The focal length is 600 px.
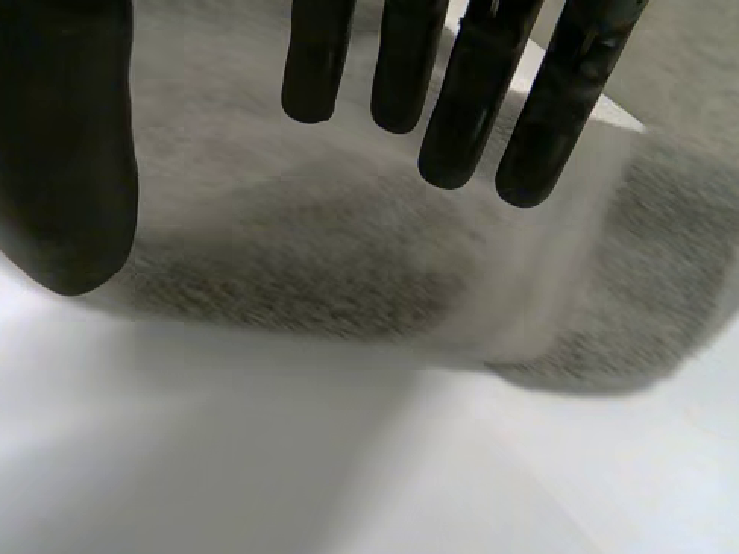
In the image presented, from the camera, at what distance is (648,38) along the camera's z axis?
62.5 cm

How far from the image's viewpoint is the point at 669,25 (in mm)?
612

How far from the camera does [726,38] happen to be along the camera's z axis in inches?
23.14

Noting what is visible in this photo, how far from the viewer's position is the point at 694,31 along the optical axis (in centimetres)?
60.1
